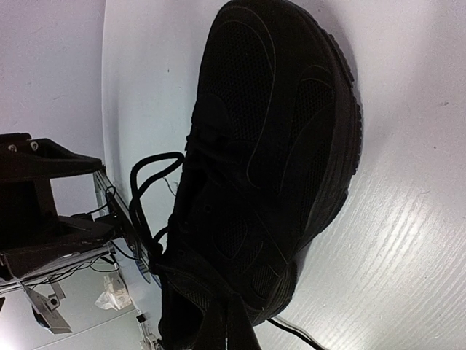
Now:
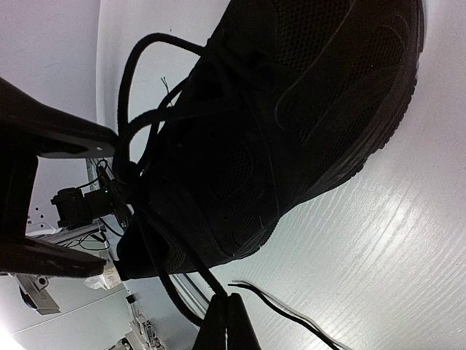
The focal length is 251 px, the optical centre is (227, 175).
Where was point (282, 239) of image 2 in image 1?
hidden
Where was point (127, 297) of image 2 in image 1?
[138, 317]
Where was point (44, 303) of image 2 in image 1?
[56, 323]
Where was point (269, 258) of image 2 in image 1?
hidden
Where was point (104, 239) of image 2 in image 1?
[114, 261]
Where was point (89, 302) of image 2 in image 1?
[100, 323]
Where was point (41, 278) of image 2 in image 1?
[53, 298]
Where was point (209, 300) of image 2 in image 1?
hidden
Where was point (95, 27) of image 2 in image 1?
[98, 60]
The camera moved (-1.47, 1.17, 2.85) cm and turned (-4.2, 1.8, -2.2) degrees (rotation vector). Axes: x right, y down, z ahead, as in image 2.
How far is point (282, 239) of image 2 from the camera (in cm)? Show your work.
In image 1: hidden, so can't triangulate
Depth ≈ 20.1 cm
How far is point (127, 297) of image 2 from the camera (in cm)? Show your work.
In image 1: (138, 317)
Lens distortion: too large to triangulate
Depth ≈ 77.5 cm
